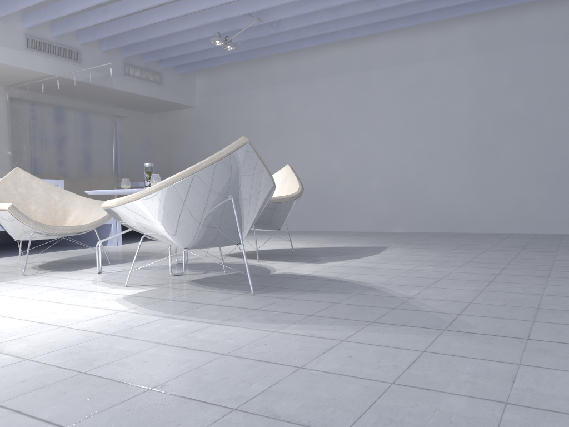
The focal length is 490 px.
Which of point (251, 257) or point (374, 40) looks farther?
point (374, 40)

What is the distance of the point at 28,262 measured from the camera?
3986mm

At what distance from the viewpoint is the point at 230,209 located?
8.19 ft

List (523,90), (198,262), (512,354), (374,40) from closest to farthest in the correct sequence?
(512,354), (198,262), (523,90), (374,40)

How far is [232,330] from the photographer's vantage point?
170 cm

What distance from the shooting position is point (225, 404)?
108 cm

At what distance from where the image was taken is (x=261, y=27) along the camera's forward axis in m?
5.98

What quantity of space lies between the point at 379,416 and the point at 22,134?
6.38 m

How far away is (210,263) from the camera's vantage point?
3.60m

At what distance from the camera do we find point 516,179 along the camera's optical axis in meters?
5.65

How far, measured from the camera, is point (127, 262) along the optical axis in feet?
12.4

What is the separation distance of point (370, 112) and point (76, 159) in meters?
3.69

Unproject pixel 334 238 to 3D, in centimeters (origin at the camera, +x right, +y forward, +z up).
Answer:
(56, 554, -28)

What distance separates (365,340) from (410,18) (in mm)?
5138

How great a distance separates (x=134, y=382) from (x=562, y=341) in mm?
1233

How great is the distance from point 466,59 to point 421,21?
0.73 metres

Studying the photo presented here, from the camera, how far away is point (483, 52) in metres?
5.79

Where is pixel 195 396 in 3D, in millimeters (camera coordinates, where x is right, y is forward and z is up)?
(-203, 1130, -420)

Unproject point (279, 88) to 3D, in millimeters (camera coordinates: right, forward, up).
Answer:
(-77, 7221, 1828)

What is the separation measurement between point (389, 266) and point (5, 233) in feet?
17.4

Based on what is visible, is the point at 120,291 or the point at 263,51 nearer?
the point at 120,291

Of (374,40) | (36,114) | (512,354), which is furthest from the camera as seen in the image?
(374,40)

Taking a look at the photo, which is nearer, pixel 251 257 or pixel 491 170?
pixel 251 257
